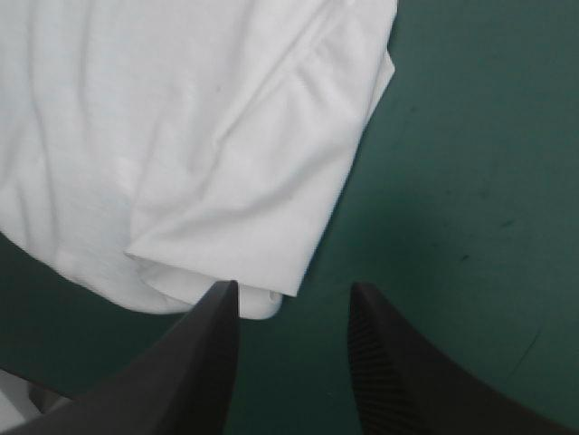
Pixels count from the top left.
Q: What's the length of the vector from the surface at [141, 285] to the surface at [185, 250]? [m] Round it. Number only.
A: 0.05
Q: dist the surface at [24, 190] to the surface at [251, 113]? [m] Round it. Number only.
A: 0.18
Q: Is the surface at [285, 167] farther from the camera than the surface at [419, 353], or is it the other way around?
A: surface at [285, 167]
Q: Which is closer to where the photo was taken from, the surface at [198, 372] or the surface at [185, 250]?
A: surface at [198, 372]
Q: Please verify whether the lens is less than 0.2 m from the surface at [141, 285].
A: no
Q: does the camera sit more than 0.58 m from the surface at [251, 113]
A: no
